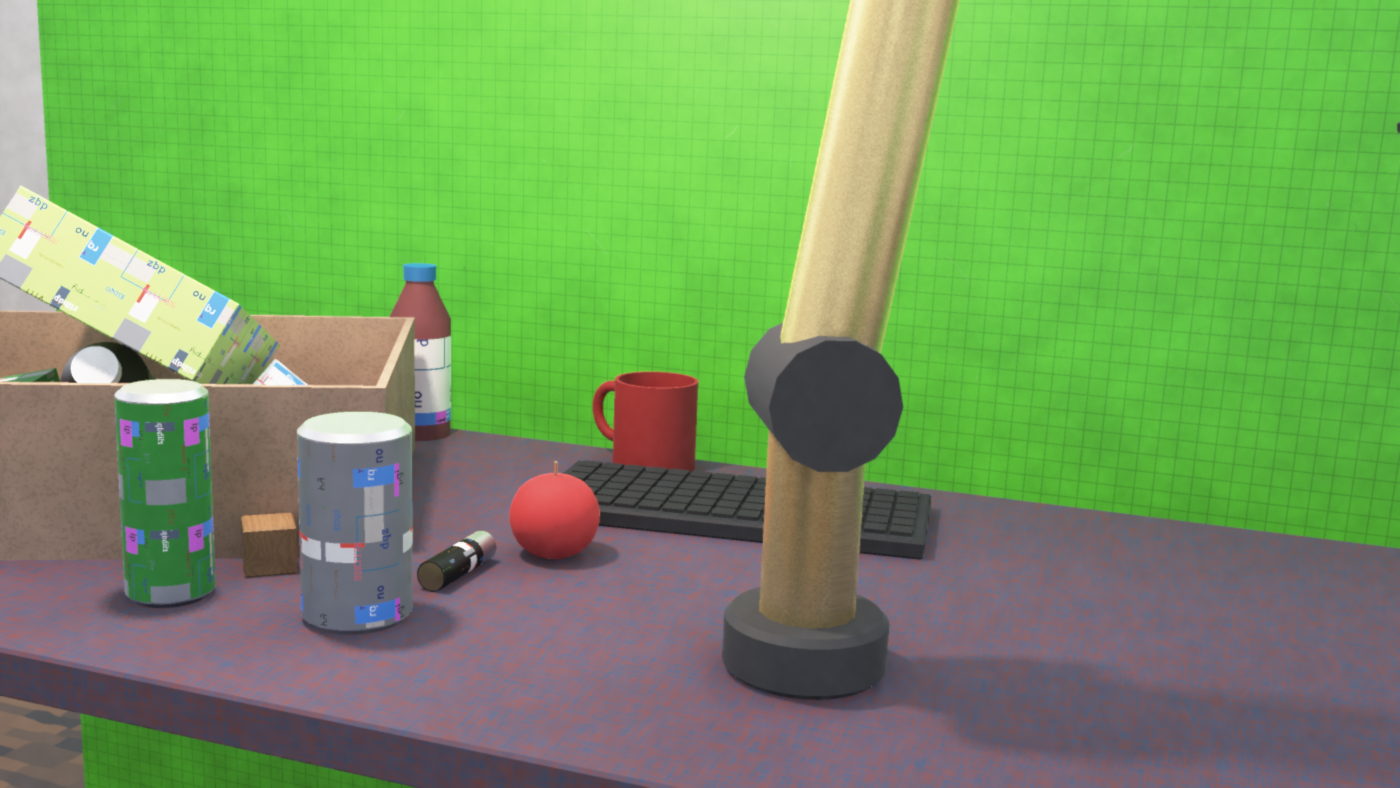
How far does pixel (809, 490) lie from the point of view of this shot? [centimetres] 72.1 centimetres.
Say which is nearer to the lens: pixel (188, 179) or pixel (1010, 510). Pixel (1010, 510).
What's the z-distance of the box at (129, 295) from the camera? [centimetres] 91.1 centimetres.
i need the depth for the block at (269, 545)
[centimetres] 87.5 centimetres.
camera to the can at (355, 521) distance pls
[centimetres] 77.3 centimetres.
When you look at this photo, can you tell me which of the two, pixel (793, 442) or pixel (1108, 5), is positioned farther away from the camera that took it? Pixel (1108, 5).
